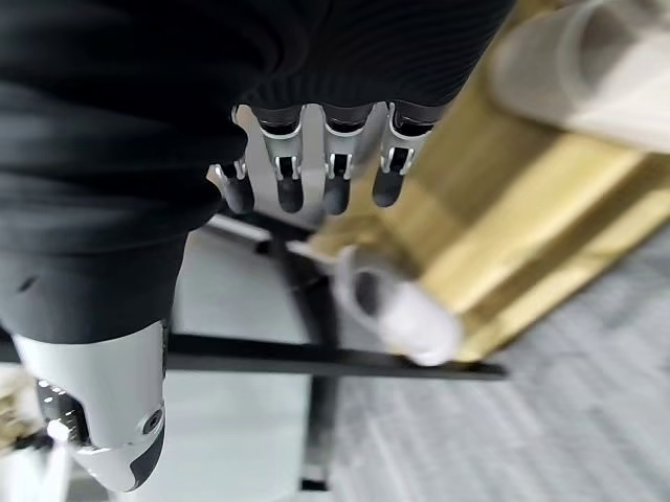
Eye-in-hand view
[INFO] range to the spot at (394,183): 6.2 inches
[INFO] the spot at (556,482) depth: 21.5 inches
[INFO] the spot at (161,369) depth from viewpoint: 3.2 inches
[INFO] farther object (the spot at (409,92) | the spot at (619,439)): the spot at (619,439)
[INFO] est. distance the spot at (149,268) to the spot at (394,183): 4.9 inches
